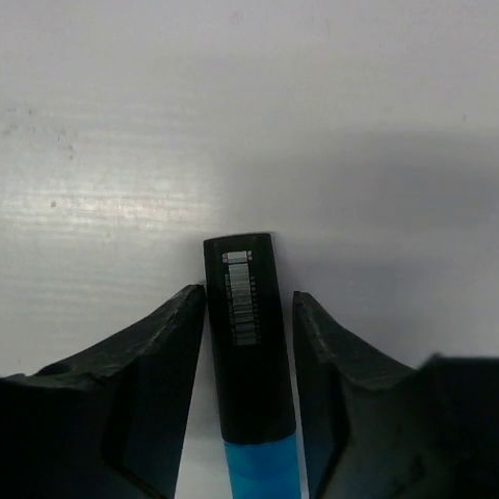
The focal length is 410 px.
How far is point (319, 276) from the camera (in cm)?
14.7
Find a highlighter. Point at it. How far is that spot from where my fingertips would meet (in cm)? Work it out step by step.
Where the fingertips would meet: pixel (245, 299), depth ≈ 14.9 cm
Highlighter: pixel (254, 385), depth ≈ 13.5 cm
Ahead = object depth − fingertip depth = 13.5 − 14.9 = -1.4 cm
Right of the fingertips ≈ 0.3 cm
Down from the fingertips ≈ 2.7 cm
Straight-line distance = √(ahead² + right² + down²) = √((-1.4)² + 0.3² + 2.7²) = 3.1 cm
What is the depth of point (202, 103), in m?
0.139
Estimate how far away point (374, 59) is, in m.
0.139
